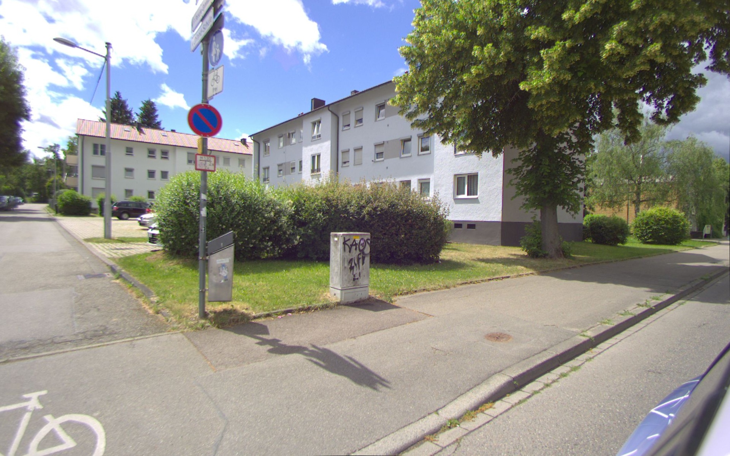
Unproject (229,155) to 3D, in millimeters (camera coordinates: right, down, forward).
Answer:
(-18865, -9439, 54434)

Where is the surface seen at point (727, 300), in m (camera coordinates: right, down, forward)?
(7.49, 1.52, 7.70)

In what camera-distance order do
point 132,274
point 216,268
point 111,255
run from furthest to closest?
point 111,255
point 216,268
point 132,274

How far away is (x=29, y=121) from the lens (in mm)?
32573

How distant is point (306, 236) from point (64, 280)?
494 cm

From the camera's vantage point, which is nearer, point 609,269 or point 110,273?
point 110,273

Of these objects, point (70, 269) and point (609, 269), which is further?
point (609, 269)

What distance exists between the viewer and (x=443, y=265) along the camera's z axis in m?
10.3

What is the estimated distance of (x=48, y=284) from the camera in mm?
6472

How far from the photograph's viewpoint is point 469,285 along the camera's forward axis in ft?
25.5

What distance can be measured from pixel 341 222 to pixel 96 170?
156 ft

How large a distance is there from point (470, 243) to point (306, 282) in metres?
12.5

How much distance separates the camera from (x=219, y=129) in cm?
482

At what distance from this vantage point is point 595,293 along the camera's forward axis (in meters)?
7.63

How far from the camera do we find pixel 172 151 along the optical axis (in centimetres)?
5006

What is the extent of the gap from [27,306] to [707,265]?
763 inches

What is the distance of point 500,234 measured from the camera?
17.6 meters

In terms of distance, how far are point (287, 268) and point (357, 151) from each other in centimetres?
1953

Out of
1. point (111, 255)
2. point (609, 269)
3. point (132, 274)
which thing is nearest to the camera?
point (132, 274)

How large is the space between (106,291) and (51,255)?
535 cm

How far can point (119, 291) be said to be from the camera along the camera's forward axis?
6.02 metres

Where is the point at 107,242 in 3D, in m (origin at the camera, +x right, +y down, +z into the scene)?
(-8.81, 0.63, 13.14)

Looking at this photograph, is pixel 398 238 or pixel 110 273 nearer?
pixel 110 273
